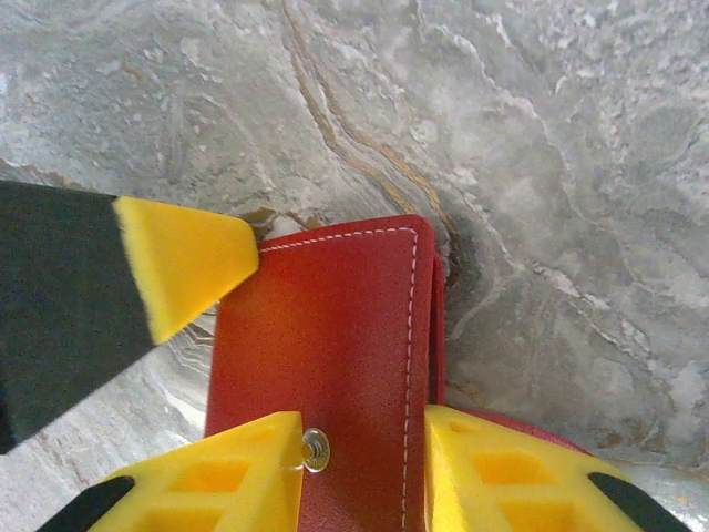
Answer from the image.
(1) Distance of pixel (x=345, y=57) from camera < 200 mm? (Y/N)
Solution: Y.
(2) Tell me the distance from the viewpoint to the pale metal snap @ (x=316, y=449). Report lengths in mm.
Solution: The camera is 103 mm from the pale metal snap @ (x=316, y=449).
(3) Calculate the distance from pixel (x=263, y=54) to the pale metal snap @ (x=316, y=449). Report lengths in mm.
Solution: That's roughly 113 mm.
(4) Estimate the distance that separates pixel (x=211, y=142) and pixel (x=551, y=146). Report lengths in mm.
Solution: Estimated: 104 mm.
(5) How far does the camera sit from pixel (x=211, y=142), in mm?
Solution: Roughly 144 mm from the viewpoint.
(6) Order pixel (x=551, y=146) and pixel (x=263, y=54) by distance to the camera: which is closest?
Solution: Pixel (x=551, y=146) is in front.
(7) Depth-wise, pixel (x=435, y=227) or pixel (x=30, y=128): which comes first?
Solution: Pixel (x=435, y=227).
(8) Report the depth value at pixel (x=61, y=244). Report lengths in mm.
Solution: Roughly 91 mm.
